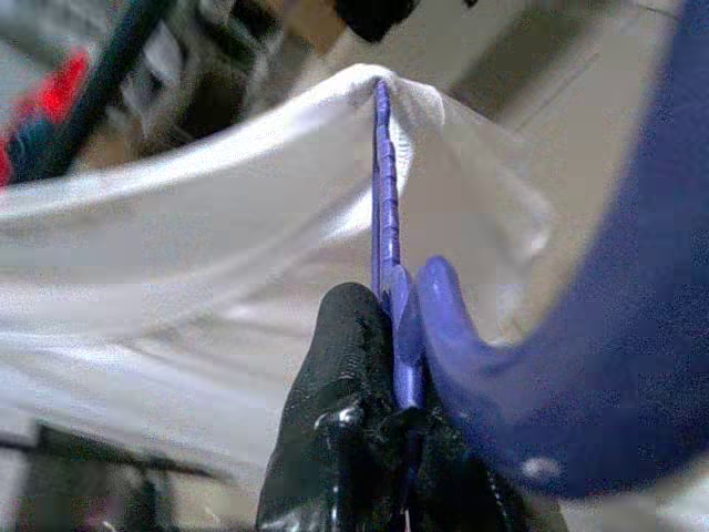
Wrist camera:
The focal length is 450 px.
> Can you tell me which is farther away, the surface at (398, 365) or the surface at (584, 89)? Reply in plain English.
Looks like the surface at (584, 89).
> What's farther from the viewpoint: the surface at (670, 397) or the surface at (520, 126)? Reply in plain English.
The surface at (520, 126) is further.
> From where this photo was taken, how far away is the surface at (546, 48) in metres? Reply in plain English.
0.915 m.
